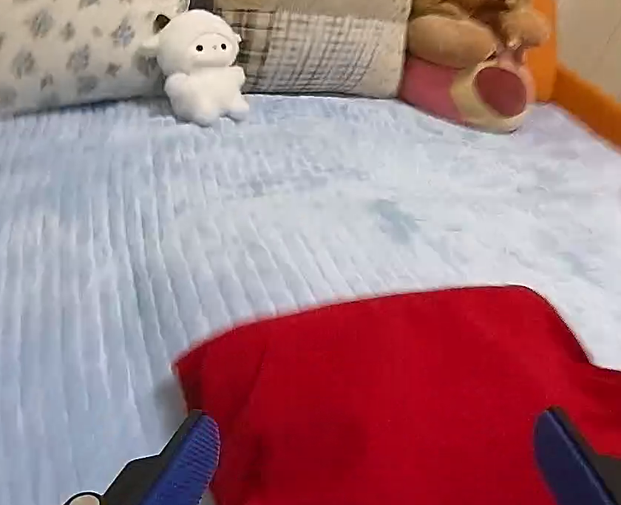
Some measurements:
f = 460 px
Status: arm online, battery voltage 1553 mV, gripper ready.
Say the depth of the brown-and-pink plush near (x=479, y=35). (in inches) Leave out the unit.
=> 29.6
How far is the light blue bed near (x=72, y=265) from me, looking through this camera? (in inches) Leave out the unit.
=> 14.2
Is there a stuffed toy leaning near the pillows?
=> Yes, there is a stuffed toy by the pillows.
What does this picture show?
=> A red piece of fabric lies on a bed with a pale blue cover, with pillows and two plush toys at the far end and gripper fingers at the lower edges.
How far is the white plush near (x=202, y=69) from where the picture was taken? (in inches) Leave out the unit.
=> 22.4
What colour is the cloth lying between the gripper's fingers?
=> Bright red
Say the depth of point (x=143, y=222). (in inches) Leave out the unit.
=> 16.5
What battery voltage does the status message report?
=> The reported battery voltage is 1553 mV.
